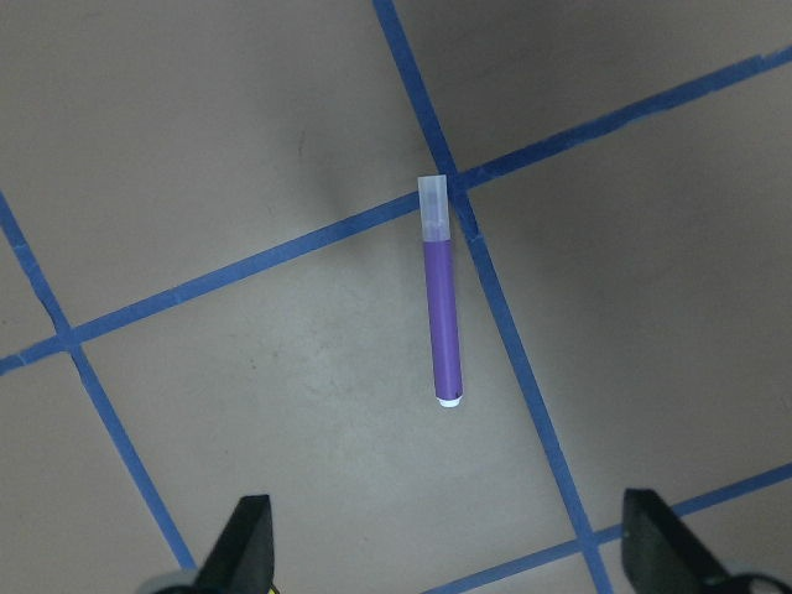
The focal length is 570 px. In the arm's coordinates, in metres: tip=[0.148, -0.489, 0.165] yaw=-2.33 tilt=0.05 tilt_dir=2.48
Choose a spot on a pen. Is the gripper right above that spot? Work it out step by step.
Pen: pixel (438, 265)
Going straight down, the gripper lands at: (421, 347)
Gap right in the image ≈ 0.010 m
Gap up in the image ≈ 0.049 m
Image right, in the arm's axes = (cos(yaw), sin(yaw)) = (cos(-2.33), sin(-2.33)) = (-0.688, -0.725)
Image up, in the arm's axes = (-sin(yaw), cos(yaw)) = (0.725, -0.688)
Move = gap right * image right + gap up * image up = 0.010 * (-0.688, -0.725) + 0.049 * (0.725, -0.688) = (0.029, -0.041) m
Target = tip + move = (0.148, -0.489) + (0.029, -0.041) = (0.177, -0.530) m
Distance to move = sqrt(0.029^2 + (-0.041)^2) = 0.050 m
Lined up (within 0.02 m)? 0.050 >= 0.02, so no
